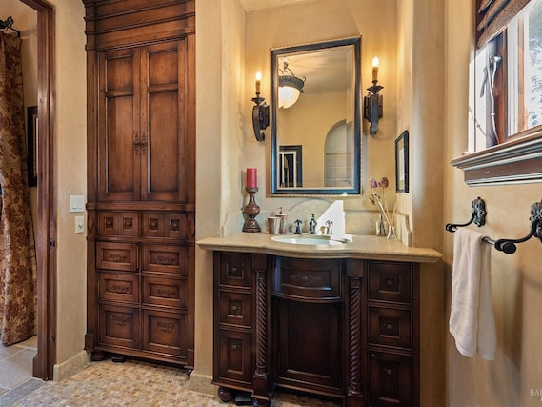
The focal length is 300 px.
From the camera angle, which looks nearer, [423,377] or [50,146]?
[423,377]

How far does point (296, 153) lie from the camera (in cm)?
234

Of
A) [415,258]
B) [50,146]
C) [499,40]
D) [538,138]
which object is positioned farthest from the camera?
[50,146]

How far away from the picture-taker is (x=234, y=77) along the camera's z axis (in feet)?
7.21

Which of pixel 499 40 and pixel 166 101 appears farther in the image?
pixel 166 101

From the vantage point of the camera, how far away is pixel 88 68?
7.61ft

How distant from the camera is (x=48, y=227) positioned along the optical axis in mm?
2074

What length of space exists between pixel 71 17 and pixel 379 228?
107 inches

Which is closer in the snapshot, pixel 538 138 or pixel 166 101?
pixel 538 138

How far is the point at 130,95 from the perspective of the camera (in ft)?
7.48

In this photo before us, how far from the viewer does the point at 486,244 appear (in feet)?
3.37

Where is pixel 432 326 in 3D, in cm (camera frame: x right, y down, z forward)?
(87, 66, 167)

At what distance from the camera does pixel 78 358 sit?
2216 millimetres

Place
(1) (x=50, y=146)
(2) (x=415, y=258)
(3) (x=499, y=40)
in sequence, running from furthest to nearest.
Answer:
(1) (x=50, y=146) → (2) (x=415, y=258) → (3) (x=499, y=40)

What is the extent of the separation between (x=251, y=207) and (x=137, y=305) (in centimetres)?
114

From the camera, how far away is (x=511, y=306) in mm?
1027

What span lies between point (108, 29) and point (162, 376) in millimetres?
2637

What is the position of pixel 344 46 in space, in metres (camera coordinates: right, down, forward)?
(0.52, -1.13, 2.20)

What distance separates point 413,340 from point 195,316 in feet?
4.37

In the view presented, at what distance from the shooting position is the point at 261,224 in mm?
2391

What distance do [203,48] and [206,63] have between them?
107mm

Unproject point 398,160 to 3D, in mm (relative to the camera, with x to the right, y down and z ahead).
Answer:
(829, -280, 2016)

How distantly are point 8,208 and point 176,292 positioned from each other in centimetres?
162
